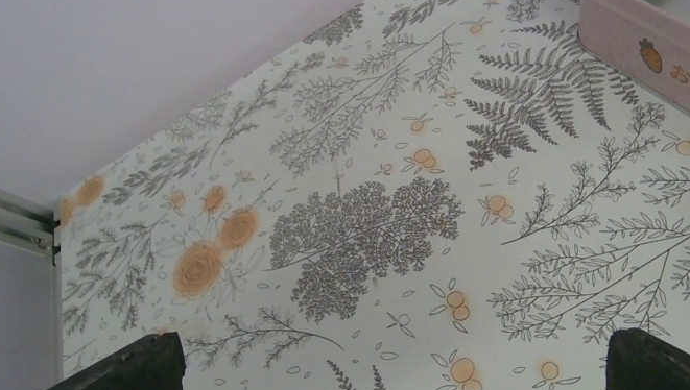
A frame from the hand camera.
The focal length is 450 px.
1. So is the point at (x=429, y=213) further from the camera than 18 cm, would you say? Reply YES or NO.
YES
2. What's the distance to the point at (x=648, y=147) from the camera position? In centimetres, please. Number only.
23.6
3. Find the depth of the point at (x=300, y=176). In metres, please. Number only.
0.328
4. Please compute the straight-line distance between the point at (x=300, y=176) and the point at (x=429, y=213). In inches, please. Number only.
4.0
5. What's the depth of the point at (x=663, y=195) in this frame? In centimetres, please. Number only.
22.3
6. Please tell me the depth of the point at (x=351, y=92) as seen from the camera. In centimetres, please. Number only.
34.3
